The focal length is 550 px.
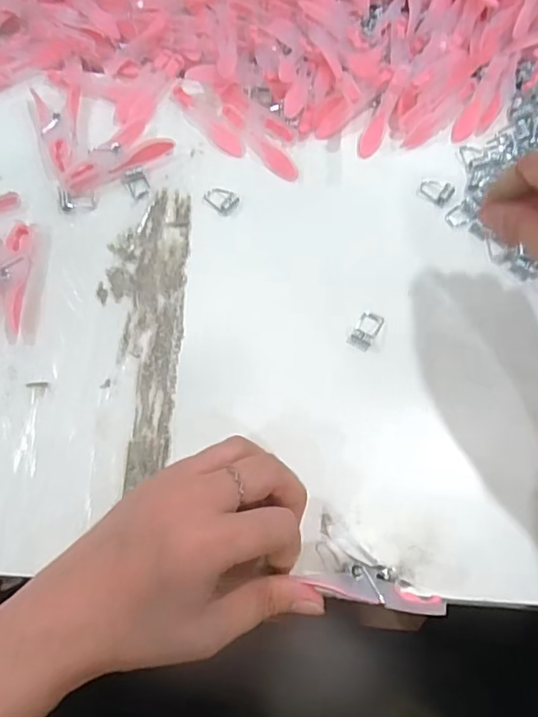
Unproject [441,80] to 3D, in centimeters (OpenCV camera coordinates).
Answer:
(12.7, -20.4, 40.6)

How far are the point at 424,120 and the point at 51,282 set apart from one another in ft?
0.946

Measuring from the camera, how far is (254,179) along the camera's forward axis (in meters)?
0.387

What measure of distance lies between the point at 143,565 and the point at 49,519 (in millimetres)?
90

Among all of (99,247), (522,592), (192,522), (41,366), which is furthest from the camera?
(99,247)

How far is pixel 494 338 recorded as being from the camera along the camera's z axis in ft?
1.120

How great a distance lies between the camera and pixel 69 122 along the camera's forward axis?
15.40 inches

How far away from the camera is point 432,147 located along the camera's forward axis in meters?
0.408

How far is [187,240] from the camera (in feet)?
1.199

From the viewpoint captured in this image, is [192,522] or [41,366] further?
[41,366]

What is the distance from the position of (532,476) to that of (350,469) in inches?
4.01

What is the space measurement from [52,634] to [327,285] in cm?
23.9

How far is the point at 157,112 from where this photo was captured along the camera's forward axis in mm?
407

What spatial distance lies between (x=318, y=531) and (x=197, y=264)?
0.181 m

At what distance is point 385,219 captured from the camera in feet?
1.242

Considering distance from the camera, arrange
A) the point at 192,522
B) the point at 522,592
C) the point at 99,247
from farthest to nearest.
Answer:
the point at 99,247
the point at 522,592
the point at 192,522

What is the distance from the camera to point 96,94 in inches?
16.02

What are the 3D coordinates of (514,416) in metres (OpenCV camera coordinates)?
(0.142, 0.034, 0.320)

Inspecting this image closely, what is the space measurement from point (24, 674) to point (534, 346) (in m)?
0.316

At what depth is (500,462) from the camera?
0.310 metres

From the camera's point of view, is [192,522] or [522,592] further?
[522,592]

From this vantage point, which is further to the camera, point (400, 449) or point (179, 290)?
point (179, 290)

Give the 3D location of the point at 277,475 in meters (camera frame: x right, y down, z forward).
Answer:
(0.004, 0.055, 0.259)
